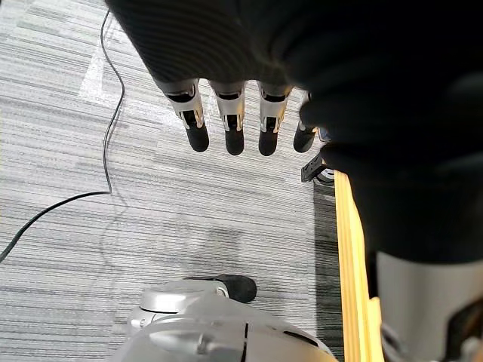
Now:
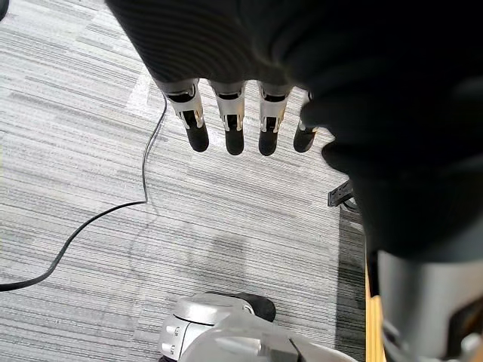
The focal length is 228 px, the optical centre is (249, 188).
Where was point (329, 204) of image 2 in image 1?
[302, 180]
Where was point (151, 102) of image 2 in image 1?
[107, 88]
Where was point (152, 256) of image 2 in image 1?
[124, 249]
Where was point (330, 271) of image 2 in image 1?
[308, 244]
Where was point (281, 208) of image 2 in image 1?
[255, 188]
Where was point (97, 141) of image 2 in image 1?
[50, 133]
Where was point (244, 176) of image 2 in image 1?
[215, 158]
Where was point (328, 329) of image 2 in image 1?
[309, 298]
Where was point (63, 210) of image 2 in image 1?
[20, 210]
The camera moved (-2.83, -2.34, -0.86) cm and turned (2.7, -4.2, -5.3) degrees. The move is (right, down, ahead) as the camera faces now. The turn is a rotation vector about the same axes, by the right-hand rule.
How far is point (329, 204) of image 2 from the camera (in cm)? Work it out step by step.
Match in image 1: (302, 180)
Lens distortion: small
Without the rotation = (302, 180) rotated by (-2.7, 4.2, 5.3) degrees = (320, 196)
Parallax in x = 320 - 329 = -9 px, too small to triangulate
Estimated depth ~ 71.2 cm
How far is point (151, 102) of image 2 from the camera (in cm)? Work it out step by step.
Match in image 1: (107, 88)
Lens distortion: small
Without the rotation = (107, 88) rotated by (-2.7, 4.2, 5.3) degrees = (140, 93)
Parallax in x = 140 - 151 = -11 px
Pixels from centre = 140 - 249 = -109 px
Depth = (focal length * move right - pixels from centre * move ahead) / parallax = (228 * (-2.83) - (-109) * (-0.86)) / (-11) = (-645.24 - 93.74) / (-11) = -738.98 / (-11) = 67.2 cm
